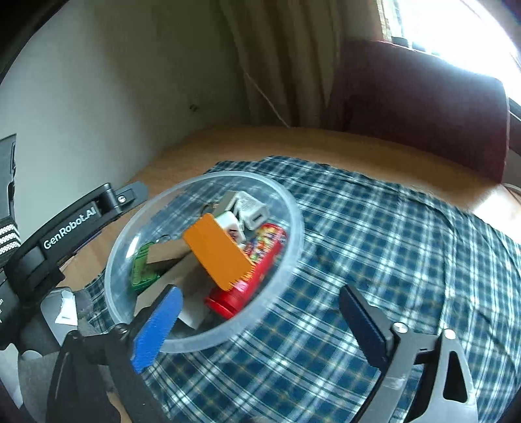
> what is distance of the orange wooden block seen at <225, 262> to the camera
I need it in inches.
5.8 in
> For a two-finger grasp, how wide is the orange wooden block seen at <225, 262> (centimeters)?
3.1 cm
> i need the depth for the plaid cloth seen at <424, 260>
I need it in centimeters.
14.7 cm
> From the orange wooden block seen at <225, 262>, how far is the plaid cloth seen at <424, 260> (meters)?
0.187 m
